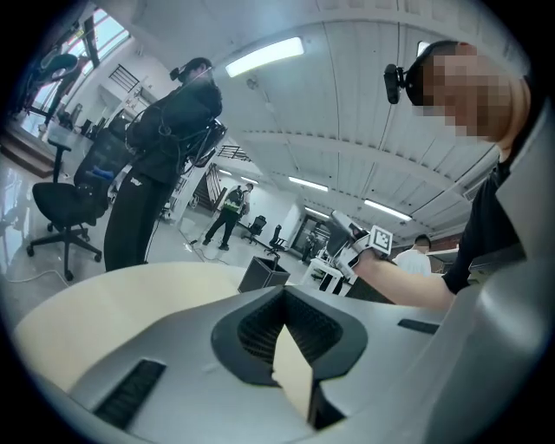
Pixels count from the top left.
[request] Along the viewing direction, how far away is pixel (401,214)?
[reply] roughly 235.8cm
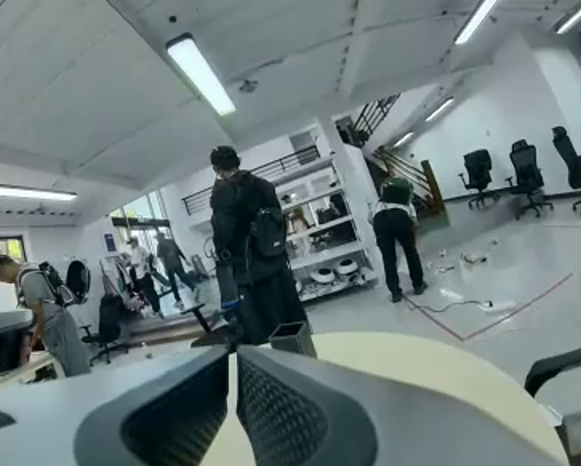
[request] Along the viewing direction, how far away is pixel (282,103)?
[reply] roughly 334.4cm
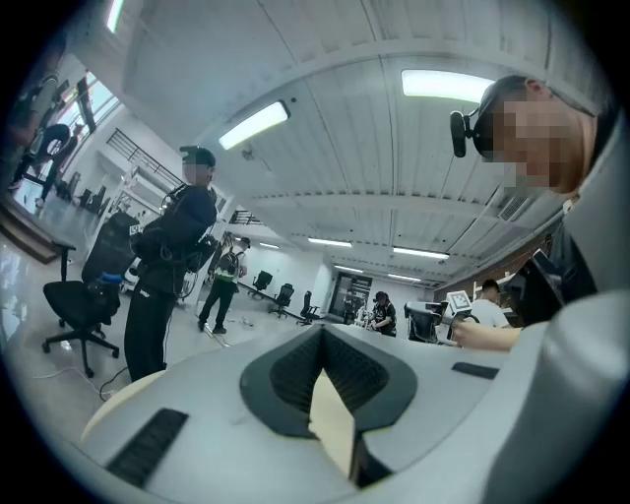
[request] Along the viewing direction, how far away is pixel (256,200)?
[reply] roughly 357.9cm
